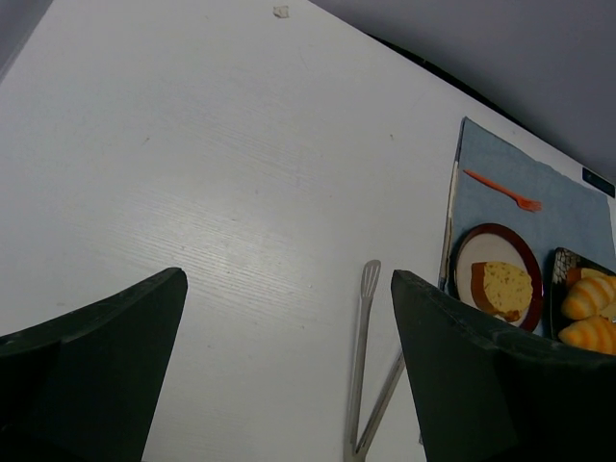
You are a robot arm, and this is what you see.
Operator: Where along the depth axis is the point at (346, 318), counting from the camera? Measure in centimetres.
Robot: 53.1 cm.
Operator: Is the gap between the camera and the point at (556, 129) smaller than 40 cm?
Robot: Nope.
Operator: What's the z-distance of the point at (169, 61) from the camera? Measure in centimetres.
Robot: 51.3 cm.
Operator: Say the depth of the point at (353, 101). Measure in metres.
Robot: 0.615 m.
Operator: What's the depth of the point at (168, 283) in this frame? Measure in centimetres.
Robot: 13.1 cm.
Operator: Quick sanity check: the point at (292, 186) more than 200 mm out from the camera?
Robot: Yep.
